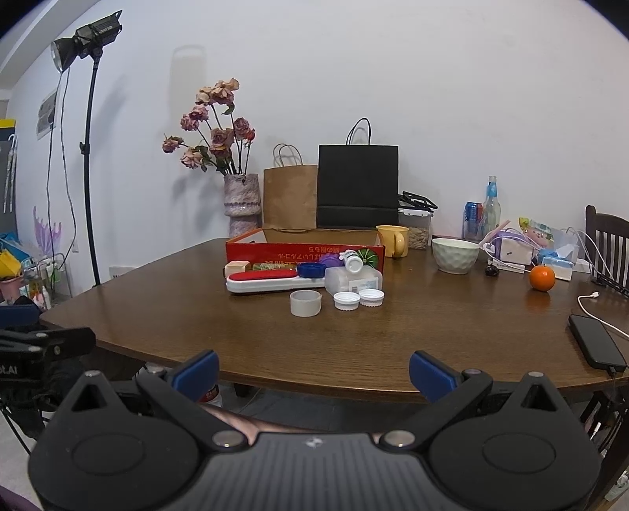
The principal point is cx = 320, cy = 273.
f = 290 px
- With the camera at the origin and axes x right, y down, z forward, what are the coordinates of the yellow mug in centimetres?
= (20.6, -12.5, 75.1)
